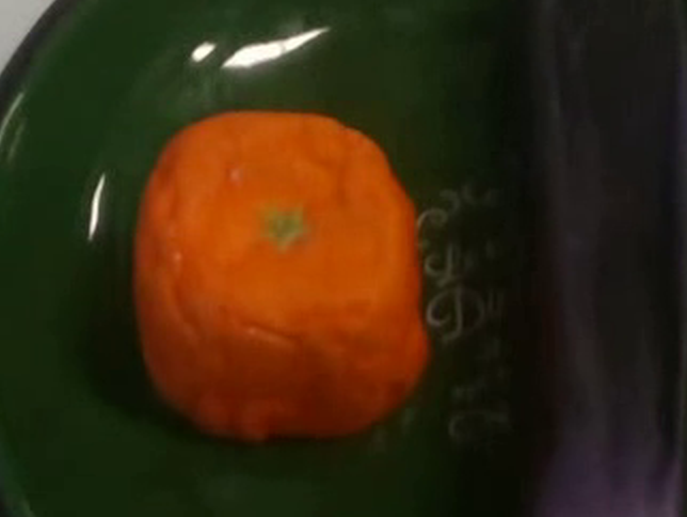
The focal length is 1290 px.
Need depth of the spot at [101, 298] from the camera. -> 276 mm.
How far is the spot at [538, 199] from where the picture was taken? -> 261 mm.
What is the distance between the spot at [600, 404] and the spot at [536, 204], measured point to point? -> 46 mm.
Along the viewing direction, how far away is the spot at [536, 204]? -> 262 mm.
What's the spatial distance between the spot at [9, 195] and the spot at [101, 298]? -> 28 mm.
Say the depth of the spot at [9, 195]. -> 265 mm.
